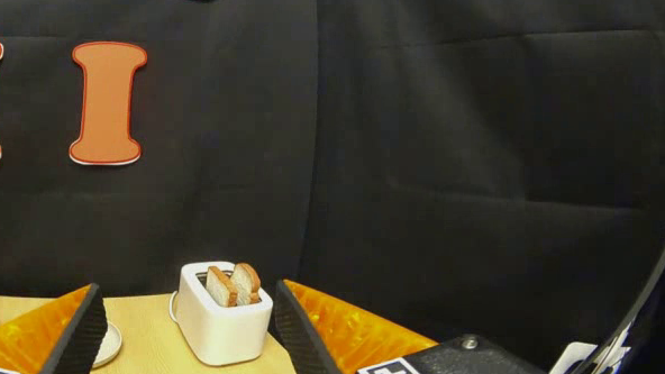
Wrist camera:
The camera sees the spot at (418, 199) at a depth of 31.9 in.
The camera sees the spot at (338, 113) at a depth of 37.1 in.
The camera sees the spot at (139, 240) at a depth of 29.4 in.
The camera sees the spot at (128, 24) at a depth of 24.2 in.
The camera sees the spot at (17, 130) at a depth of 20.4 in.
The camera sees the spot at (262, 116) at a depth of 34.1 in.
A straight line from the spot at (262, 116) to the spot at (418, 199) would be 17.4 in long.
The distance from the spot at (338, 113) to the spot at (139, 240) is 24.3 in.
